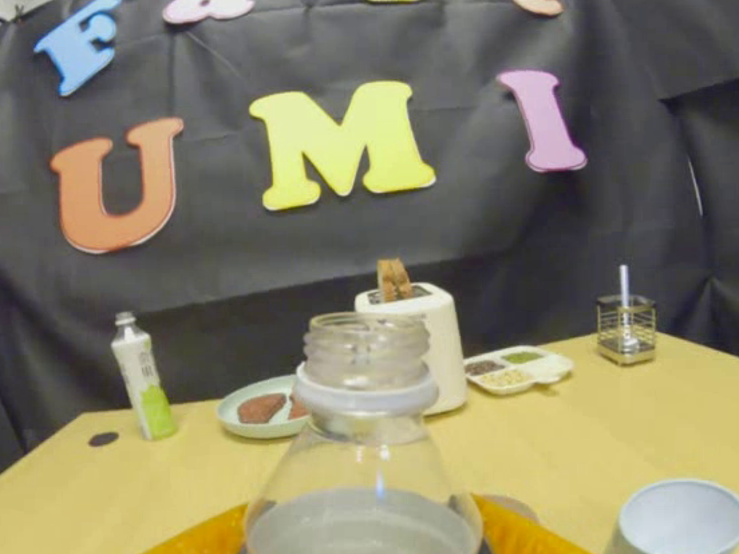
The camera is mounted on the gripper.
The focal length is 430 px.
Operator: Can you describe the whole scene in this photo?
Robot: A clear, open-topped bottle stands close to the camera, with a light-coloured table behind it. On the table are a white toaster with bread in it, a plate of brown food, a divided dish, a small wire holder, a cup and another bottle. Colourful cut-out letters hang on a dark cloth backdrop.
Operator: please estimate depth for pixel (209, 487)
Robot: 39.6 centimeters.
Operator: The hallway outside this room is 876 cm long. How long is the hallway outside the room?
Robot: The hallway is 876 cm long.
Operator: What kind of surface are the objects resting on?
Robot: A light wood-coloured table
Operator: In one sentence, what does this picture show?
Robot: It shows a robot gripper's view of a clear open bottle in front of a table with food and kitchen items, against a dark backdrop with colourful letters.
